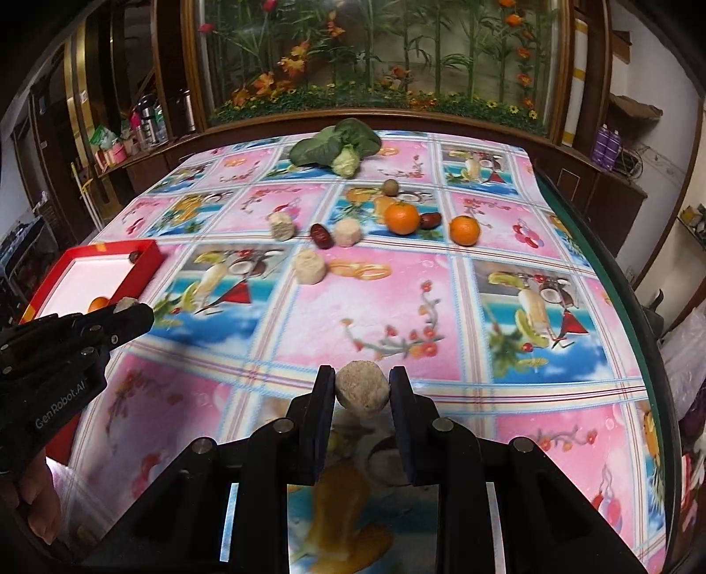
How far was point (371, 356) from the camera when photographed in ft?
0.574

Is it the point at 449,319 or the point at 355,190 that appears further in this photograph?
the point at 355,190

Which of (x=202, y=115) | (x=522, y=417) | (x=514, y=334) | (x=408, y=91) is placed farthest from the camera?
(x=202, y=115)

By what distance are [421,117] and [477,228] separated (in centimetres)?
100.7

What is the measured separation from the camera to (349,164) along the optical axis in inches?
13.69

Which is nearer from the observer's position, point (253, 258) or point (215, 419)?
point (215, 419)

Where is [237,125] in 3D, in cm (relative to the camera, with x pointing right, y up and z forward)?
(-60.3, 88.0, 103.0)

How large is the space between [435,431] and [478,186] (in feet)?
1.295

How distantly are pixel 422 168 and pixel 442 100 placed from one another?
2.977 feet

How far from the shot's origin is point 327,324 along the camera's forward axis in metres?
0.193

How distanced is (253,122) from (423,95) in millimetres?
800

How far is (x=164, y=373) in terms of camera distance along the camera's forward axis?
0.162 metres

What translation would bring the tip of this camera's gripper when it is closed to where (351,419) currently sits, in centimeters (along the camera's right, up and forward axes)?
(-0.6, -3.0, 1.7)

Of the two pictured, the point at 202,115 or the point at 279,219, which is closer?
the point at 279,219

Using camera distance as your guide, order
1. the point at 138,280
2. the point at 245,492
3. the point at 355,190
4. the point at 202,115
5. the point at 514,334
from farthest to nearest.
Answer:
the point at 202,115 > the point at 355,190 > the point at 138,280 > the point at 514,334 > the point at 245,492

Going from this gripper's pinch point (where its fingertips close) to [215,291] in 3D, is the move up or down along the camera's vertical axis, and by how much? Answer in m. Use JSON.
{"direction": "up", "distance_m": 0.047}

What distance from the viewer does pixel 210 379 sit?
0.530 ft

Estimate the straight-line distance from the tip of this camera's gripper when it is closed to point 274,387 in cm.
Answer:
6.5

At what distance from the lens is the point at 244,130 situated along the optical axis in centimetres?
105.2

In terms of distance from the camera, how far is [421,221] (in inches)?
10.37

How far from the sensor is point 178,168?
487 mm

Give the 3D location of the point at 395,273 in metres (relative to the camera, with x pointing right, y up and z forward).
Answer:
(0.030, 0.025, 0.227)

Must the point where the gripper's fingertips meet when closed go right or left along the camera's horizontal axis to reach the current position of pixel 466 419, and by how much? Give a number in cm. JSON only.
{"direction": "right", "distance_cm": 6.2}

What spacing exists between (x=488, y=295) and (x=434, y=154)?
31.3 centimetres

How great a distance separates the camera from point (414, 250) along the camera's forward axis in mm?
248

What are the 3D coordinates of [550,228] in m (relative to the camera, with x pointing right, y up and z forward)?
(0.256, 0.101, 0.290)

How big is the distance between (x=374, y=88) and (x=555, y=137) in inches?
34.49
